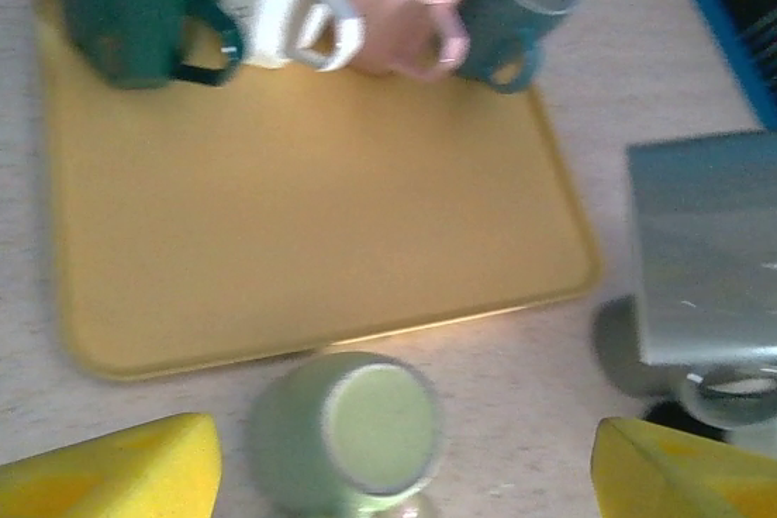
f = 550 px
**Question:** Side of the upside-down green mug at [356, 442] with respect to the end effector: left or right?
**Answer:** Left.

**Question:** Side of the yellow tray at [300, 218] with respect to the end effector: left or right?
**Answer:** Left.

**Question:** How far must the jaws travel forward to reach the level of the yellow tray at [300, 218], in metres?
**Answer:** 0.261 m.

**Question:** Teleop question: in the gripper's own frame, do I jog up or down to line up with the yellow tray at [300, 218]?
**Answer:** Down.

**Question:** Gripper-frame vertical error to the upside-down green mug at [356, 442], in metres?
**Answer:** Down 0.103 m.

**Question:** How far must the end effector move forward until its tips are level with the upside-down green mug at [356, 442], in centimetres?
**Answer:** 9.6 cm.

